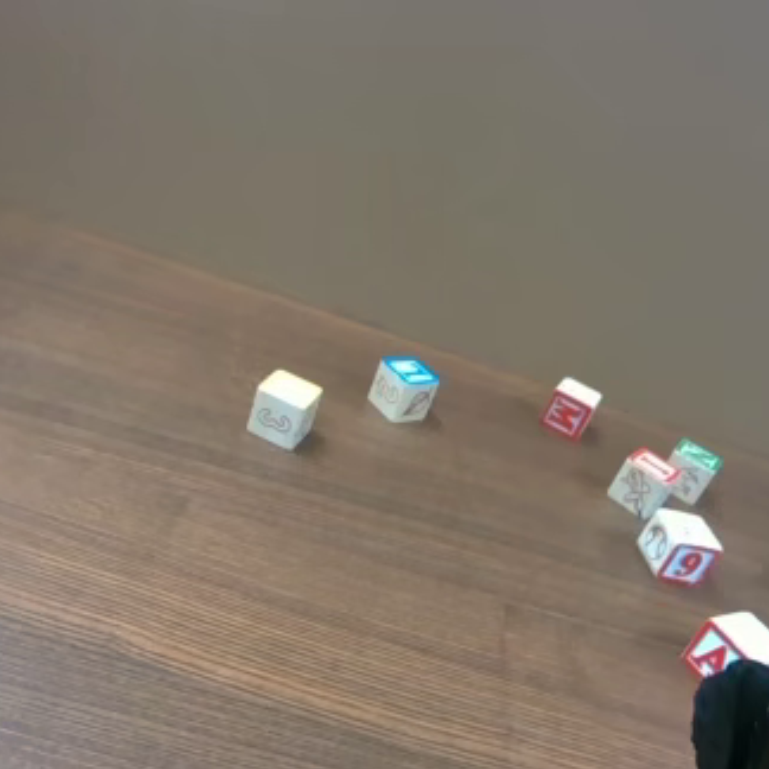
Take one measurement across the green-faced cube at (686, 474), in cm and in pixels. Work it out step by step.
Real size ≈ 3.9 cm
Opposite edges: (673, 495), (704, 447)
Size in pixels = √((704 − 673)² + (495 − 447)²) = 57 px
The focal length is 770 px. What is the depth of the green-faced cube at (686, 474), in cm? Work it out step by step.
Depth = focal length × real size ÷ size in pixels = 770 × 3.9 ÷ 57 = 52.7 cm
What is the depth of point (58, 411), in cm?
40.6
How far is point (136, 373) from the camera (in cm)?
46.1
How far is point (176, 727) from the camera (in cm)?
27.2
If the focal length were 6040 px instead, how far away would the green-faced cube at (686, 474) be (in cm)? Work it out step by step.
Depth = focal length × real size ÷ size in pixels = 6040 × 3.9 ÷ 57 = 413.3 cm
